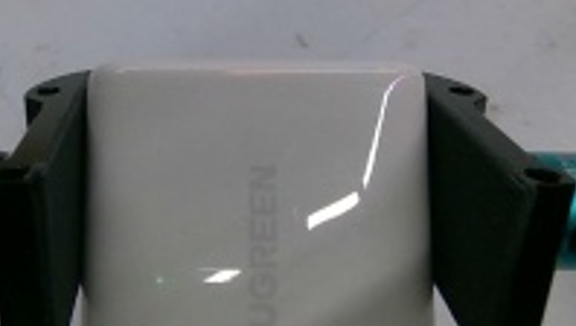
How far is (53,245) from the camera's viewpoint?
7.9 cm

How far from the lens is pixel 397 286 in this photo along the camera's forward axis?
97 millimetres

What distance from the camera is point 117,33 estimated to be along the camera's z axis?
0.667 ft

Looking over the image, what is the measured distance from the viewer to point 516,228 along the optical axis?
0.267 ft

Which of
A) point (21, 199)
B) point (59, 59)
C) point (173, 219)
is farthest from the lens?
point (59, 59)

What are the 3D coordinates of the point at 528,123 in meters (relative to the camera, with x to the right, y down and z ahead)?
(0.074, -0.013, 0.210)

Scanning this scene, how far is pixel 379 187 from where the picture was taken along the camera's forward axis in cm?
9.7

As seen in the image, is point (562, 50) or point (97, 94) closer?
point (97, 94)

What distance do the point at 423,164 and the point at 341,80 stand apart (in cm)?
1.8

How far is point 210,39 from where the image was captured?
20.6cm

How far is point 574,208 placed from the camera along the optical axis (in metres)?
0.09

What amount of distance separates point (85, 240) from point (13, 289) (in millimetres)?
18

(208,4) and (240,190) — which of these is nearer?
(240,190)

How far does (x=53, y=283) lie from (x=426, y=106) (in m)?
0.06

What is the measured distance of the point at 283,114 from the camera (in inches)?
3.78

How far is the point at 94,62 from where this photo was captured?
7.86 inches

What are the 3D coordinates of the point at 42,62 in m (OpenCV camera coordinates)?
(-0.081, -0.033, 0.198)

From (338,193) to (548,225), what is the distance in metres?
0.03

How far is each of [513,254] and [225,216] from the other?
3.8 centimetres

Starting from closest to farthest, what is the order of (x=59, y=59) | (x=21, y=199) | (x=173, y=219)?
(x=21, y=199), (x=173, y=219), (x=59, y=59)

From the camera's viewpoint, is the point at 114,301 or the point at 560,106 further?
the point at 560,106

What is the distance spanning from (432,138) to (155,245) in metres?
0.04

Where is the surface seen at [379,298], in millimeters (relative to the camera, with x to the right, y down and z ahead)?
(13, 19, 96)
